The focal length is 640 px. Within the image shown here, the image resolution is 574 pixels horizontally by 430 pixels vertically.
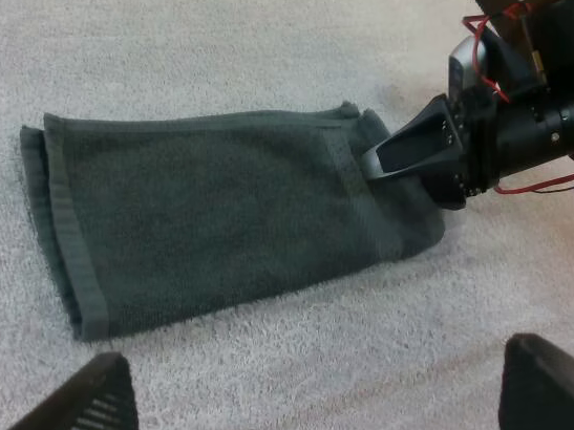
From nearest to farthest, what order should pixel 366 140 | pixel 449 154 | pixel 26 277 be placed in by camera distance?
pixel 26 277 < pixel 449 154 < pixel 366 140

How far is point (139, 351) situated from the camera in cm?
36.4

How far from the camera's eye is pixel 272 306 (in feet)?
1.38

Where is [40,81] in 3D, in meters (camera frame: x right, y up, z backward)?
(-0.165, 0.089, -0.434)

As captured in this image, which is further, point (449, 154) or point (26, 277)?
point (449, 154)

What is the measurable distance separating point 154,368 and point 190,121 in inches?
7.59

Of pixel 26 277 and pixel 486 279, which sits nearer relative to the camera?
pixel 26 277

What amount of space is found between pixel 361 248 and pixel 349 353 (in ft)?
0.28

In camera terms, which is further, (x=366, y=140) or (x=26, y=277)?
(x=366, y=140)

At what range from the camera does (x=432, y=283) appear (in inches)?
19.76

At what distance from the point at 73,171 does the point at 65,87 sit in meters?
0.07

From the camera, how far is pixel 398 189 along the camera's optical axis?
0.53 m

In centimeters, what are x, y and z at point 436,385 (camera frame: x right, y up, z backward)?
(10.5, -12.1, -45.0)

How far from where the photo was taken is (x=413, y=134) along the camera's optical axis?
0.46 meters

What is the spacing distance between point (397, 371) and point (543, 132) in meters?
0.19

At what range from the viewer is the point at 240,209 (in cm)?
45.1

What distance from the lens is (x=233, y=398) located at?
0.38m

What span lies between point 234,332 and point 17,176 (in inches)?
6.38

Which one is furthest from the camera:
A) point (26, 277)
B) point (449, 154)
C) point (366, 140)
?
point (366, 140)

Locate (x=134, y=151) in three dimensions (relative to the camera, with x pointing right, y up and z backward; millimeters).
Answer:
(-103, 43, -437)

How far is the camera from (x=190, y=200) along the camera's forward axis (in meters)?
0.43

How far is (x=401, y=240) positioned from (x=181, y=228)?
0.18 meters

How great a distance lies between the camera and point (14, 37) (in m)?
0.44
